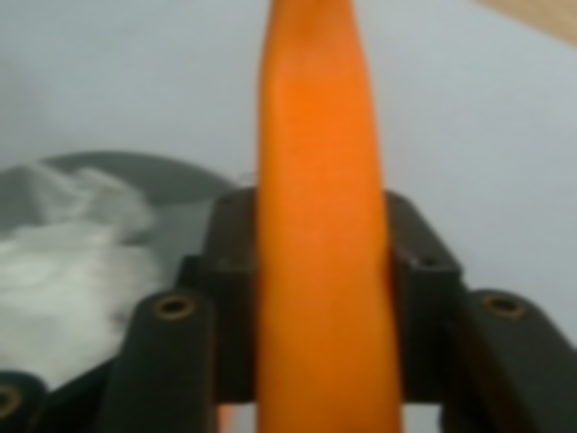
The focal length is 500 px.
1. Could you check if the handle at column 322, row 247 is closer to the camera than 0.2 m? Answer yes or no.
yes
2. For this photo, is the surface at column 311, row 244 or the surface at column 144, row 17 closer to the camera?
the surface at column 311, row 244
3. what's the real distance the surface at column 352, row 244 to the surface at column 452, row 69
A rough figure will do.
0.28 m
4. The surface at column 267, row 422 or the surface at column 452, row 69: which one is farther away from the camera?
the surface at column 452, row 69
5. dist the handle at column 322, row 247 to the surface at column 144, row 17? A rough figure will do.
0.34 m
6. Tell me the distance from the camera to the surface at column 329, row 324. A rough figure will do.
0.08 m
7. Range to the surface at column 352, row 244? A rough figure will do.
0.08 m
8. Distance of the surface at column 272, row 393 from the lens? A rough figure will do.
0.08 m
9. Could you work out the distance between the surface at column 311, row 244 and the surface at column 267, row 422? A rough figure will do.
0.03 m
